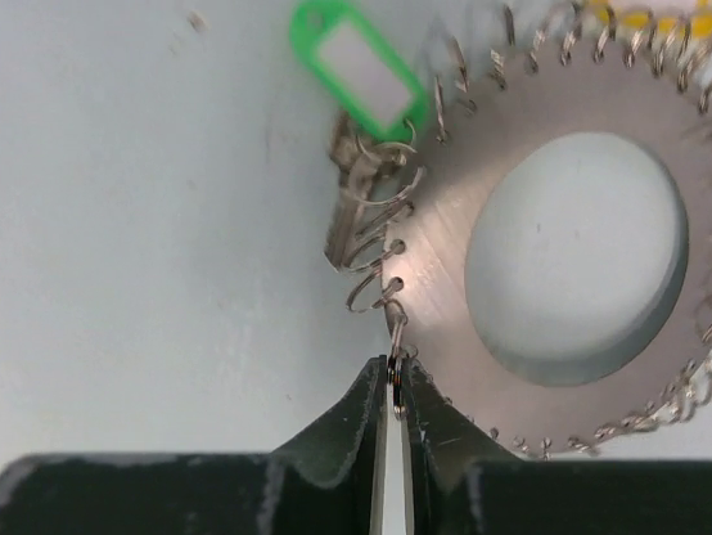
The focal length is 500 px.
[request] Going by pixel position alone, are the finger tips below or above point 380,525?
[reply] Above
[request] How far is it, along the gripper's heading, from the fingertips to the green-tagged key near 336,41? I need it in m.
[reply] Approx. 0.062m
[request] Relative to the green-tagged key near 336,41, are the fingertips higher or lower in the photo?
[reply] Lower
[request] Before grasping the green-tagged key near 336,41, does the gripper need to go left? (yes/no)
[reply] Yes
